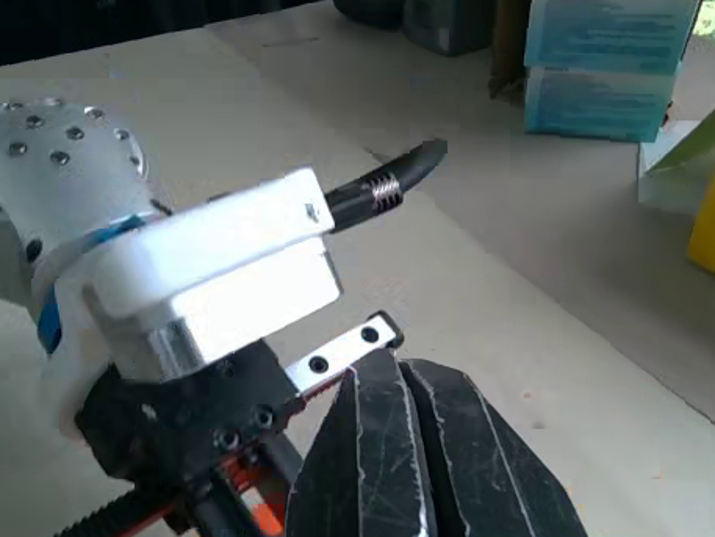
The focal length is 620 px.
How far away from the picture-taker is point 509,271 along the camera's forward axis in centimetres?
31.9

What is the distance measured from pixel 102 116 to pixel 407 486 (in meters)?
0.164

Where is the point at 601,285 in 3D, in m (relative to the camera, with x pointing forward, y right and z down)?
(0.308, 0.123, 0.009)

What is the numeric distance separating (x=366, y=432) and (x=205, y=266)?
61mm

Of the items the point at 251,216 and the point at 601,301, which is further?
the point at 601,301

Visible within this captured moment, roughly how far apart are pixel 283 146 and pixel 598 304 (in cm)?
23.0

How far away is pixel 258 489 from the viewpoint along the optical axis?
16.1cm

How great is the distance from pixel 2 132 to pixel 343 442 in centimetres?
15.3

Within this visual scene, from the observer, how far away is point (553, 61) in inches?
15.00

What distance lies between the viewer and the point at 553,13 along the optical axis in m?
0.363

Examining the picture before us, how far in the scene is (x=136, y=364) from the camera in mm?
123

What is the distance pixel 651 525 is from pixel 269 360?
152mm

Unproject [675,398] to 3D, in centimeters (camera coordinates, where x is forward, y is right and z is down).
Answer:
(25.4, 13.4, 5.5)

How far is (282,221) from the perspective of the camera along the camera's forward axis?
128 millimetres

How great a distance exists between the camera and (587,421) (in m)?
0.247

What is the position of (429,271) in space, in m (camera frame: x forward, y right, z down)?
(0.323, 0.038, 0.002)

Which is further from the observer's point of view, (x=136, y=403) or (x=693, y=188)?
(x=693, y=188)

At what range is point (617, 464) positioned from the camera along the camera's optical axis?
0.231 m

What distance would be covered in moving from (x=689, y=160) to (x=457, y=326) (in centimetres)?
18.3

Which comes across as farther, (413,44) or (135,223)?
(413,44)

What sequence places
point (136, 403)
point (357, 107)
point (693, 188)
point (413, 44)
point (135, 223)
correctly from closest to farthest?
1. point (136, 403)
2. point (135, 223)
3. point (693, 188)
4. point (357, 107)
5. point (413, 44)

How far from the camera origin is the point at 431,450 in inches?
2.76

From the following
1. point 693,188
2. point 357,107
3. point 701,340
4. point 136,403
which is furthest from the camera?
point 357,107
